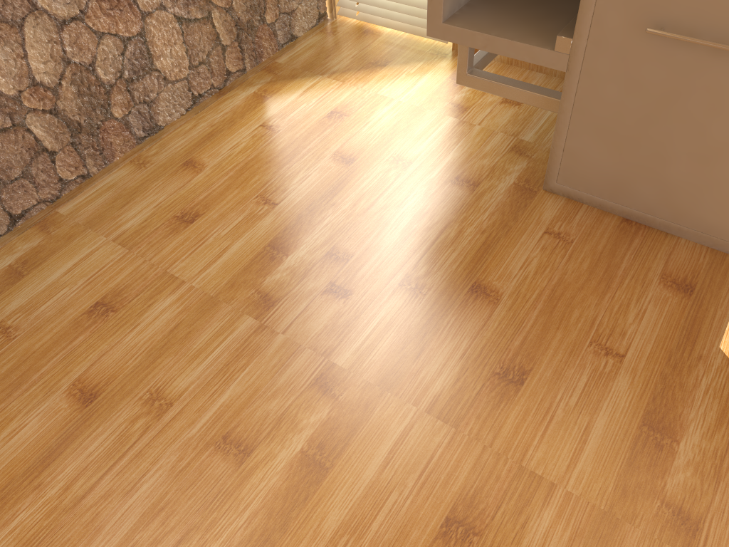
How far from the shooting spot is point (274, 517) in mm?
991

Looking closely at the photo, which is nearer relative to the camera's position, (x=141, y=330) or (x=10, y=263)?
(x=141, y=330)

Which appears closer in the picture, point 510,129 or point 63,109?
point 63,109

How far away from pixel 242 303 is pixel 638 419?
2.55 feet

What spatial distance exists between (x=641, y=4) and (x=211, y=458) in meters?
1.09

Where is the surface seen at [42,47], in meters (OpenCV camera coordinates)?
(-0.69, -0.48, 1.35)

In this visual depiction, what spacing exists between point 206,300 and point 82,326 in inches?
9.9

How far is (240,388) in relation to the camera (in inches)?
45.6

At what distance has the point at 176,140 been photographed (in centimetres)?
172

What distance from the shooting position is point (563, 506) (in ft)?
3.22

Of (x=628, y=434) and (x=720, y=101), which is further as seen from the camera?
(x=720, y=101)

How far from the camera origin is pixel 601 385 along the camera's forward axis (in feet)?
3.70

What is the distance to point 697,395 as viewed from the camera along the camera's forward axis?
110cm

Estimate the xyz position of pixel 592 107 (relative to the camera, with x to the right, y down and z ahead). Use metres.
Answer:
(0.47, -0.34, 1.30)

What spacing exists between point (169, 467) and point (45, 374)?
0.34m

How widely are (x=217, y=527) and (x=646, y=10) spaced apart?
1.14m

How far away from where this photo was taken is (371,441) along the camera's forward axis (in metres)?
1.07

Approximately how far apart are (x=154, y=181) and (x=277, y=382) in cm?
72

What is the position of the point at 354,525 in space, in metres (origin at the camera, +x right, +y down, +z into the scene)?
(-0.01, 0.39, 0.98)

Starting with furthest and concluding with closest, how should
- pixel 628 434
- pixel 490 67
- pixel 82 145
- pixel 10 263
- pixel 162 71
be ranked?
pixel 490 67
pixel 162 71
pixel 82 145
pixel 10 263
pixel 628 434

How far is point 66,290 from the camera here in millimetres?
1350

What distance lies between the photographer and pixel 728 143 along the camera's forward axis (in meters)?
1.19

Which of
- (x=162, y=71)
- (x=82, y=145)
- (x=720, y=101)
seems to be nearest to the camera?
(x=720, y=101)
